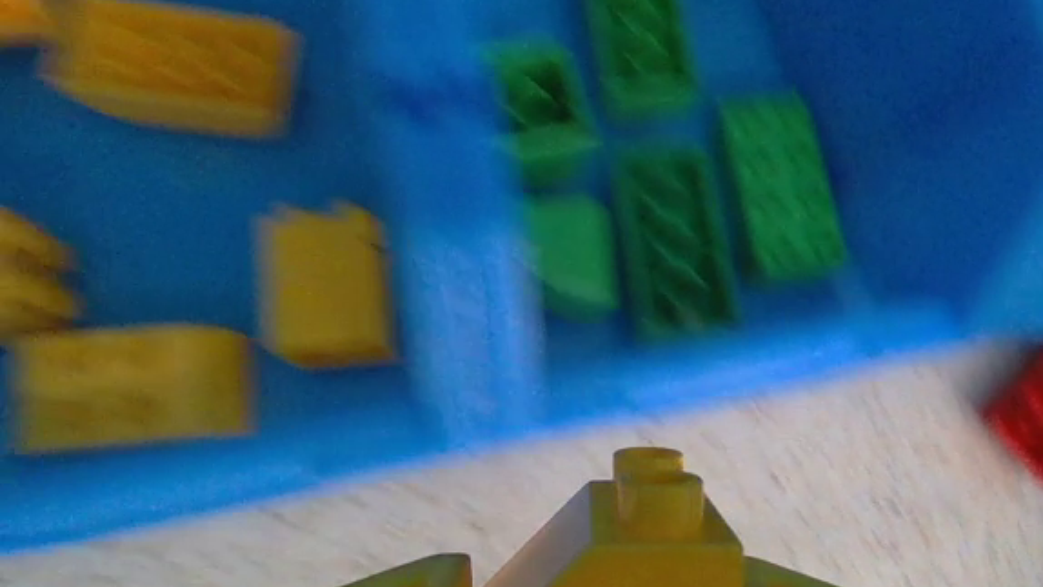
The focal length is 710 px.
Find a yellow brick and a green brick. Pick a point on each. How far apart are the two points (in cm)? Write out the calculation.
Yellow brick: at (151, 64), depth: about 21.3 cm
Green brick: at (680, 275), depth: about 22.9 cm
Difference in the image plane: about 17.4 cm
Depth difference = 22.9 - 21.3 = 1.6 cm
Total distance = sqrt(difference in the image plane^2 + depth difference^2) = sqrt(17.4^2 + 1.6^2) = 17.5 cm
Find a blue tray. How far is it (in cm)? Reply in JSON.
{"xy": [951, 39], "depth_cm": 18.7}
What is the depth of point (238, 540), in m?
0.215
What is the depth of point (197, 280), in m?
0.224
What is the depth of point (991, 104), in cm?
17.7
